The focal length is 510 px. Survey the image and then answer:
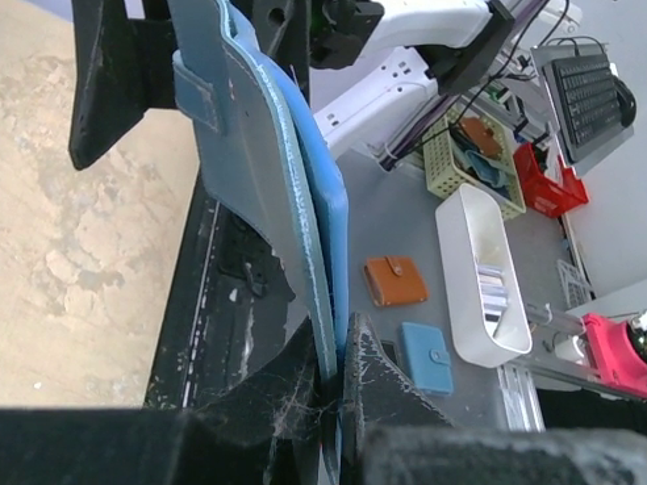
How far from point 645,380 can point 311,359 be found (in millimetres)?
1112

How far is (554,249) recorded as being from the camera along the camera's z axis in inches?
113.50

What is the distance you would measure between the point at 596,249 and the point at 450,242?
2.414 m

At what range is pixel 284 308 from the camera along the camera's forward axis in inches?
27.18

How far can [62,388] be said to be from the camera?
51.4 centimetres

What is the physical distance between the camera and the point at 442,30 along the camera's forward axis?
50.2 cm

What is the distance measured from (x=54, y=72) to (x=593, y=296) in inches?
113.55

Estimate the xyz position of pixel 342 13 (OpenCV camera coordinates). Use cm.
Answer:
(1.5, -17.2, 38.1)

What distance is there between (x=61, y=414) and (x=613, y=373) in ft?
3.637

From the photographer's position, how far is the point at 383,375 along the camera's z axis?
0.094 m

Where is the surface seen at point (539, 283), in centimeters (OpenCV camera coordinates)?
(112.8, 21.3, 257.6)

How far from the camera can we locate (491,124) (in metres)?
1.204

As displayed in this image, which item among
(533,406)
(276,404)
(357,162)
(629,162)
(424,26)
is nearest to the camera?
(276,404)

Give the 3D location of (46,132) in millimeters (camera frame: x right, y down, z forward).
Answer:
(-341, -137, 659)

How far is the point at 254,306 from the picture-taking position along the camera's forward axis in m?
0.668

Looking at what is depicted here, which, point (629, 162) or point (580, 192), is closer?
point (629, 162)

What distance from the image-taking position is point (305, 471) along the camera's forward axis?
0.245 ft

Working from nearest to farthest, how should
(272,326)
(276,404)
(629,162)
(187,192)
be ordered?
(276,404)
(272,326)
(187,192)
(629,162)

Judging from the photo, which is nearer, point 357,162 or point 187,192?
point 187,192

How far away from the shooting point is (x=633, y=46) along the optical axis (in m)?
2.409

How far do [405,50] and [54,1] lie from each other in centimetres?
55.6

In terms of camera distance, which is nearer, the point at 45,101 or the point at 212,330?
the point at 212,330

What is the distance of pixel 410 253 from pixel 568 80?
371 millimetres
